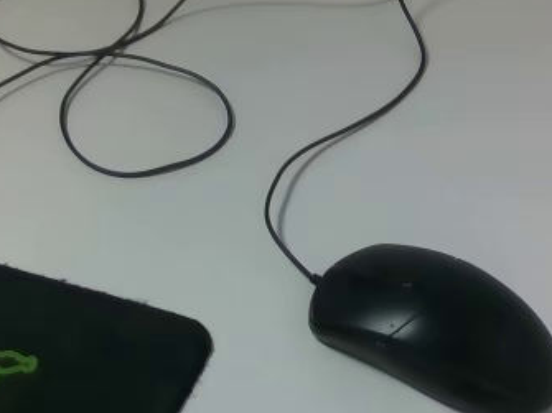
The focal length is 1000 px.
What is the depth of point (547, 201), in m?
0.50
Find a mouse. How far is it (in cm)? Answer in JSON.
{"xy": [409, 310], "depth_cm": 42.1}
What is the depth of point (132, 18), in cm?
63.0
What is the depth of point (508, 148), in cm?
52.2
